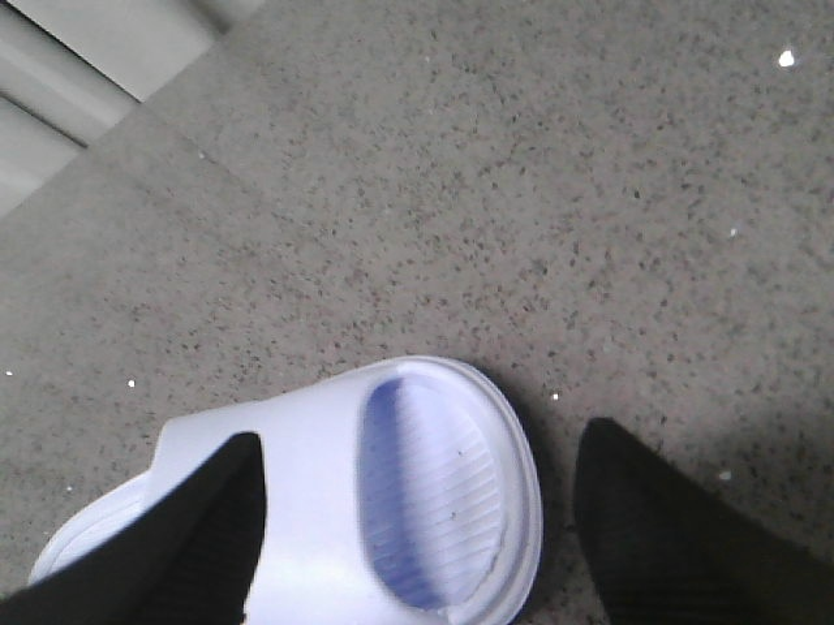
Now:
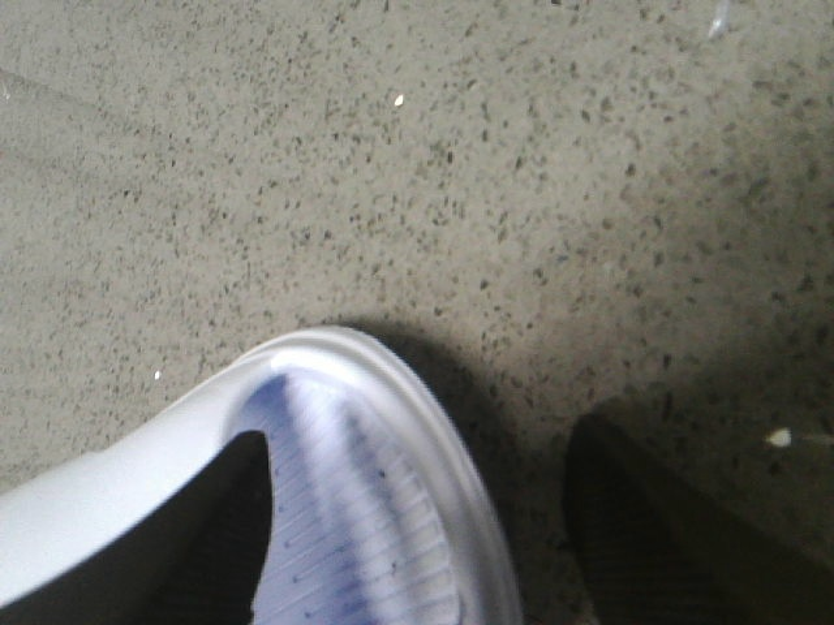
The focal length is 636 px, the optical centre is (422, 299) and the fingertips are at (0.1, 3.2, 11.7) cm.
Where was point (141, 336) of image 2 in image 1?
[274, 345]
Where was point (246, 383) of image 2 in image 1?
[379, 377]
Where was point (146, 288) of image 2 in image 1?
[288, 312]
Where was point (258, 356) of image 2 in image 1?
[389, 363]
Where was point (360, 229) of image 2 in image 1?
[469, 303]
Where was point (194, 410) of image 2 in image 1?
[340, 386]
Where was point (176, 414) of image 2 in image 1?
[326, 386]
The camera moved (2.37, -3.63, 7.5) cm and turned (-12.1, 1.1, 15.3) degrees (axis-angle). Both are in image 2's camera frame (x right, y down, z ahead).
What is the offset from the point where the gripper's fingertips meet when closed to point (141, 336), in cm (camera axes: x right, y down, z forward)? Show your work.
In image 1: (274, 345)
Lens distortion: small
Without the rotation = (274, 345) rotated by (12.1, -1.1, -15.3) degrees = (261, 251)
Disparity in x = 261 − 141 = 120 px
Pixels from centre = 261 − 422 = -161 px
Depth = (focal length × move right − pixels from centre × move ahead) ÷ disparity = (636 × 2.37 − (-161) × 7.5) ÷ 120 = (1507.32 − (-1207.5)) ÷ 120 = 2714.82 ÷ 120 = 22.6 cm
Right of the camera = (x − centre x) × depth ÷ focal length = (141 − 422) × 22.6 ÷ 636 = -10.0 cm
Down from the camera = (y − centre y) × depth ÷ focal length = (336 − 299) × 22.6 ÷ 636 = 1.3 cm
From the fingertips = (right, down, depth) − fingertips = (-10.0, 1.3, 22.6) − (0.1, 3.2, 11.7) = (-10.1, -1.9, 10.9) cm
Would the fingertips close on that exact spot? no
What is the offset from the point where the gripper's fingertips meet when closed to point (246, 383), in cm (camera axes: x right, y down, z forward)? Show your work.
In image 1: (379, 377)
Lens distortion: small
Without the rotation = (379, 377) rotated by (12.1, -1.1, -15.3) degrees = (371, 254)
Disparity in y = 254 − 383 = -129 px
Pixels from centre = 254 − 299 = -45 px
Depth = (focal length × move down − pixels from centre × move ahead) ÷ disparity = (636 × (-3.63) − (-45) × 7.5) ÷ (-129) = (-2308.68 − (-337.5)) ÷ (-129) = -1971.18 ÷ (-129) = 15.3 cm
Right of the camera = (x − centre x) × depth ÷ focal length = (246 − 422) × 15.3 ÷ 636 = -4.2 cm
Down from the camera = (y − centre y) × depth ÷ focal length = (383 − 299) × 15.3 ÷ 636 = 2.0 cm
From the fingertips = (right, down, depth) − fingertips = (-4.2, 2.0, 15.3) − (0.1, 3.2, 11.7) = (-4.3, -1.2, 3.6) cm
Would the fingertips close on that exact spot? no
